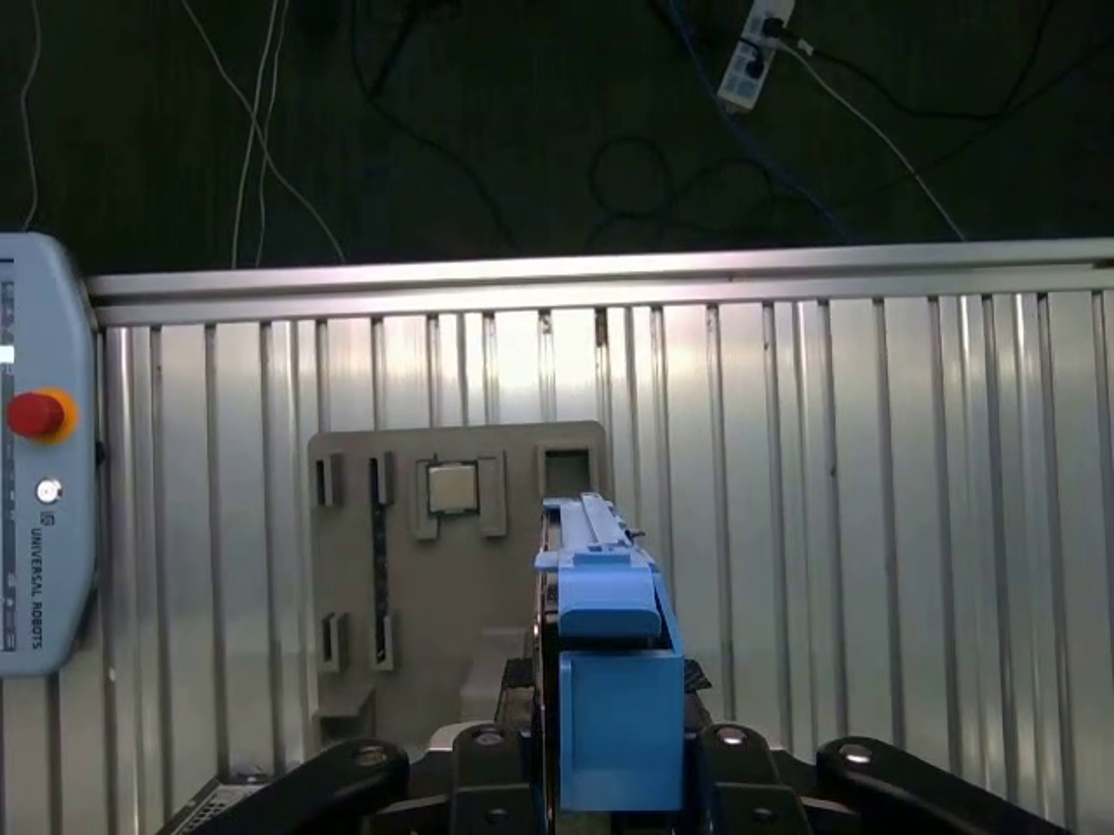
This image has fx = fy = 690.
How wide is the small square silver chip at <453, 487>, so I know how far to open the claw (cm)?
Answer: 3.3 cm.
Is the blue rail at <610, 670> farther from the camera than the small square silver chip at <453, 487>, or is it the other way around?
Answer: The small square silver chip.
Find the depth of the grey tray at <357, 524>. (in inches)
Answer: 18.9 in.
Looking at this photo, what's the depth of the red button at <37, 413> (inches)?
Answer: 17.2 in.
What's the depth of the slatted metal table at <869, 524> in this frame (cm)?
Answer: 49.2 cm.
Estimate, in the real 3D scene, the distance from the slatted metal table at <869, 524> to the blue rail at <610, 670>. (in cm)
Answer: 43.6 cm.
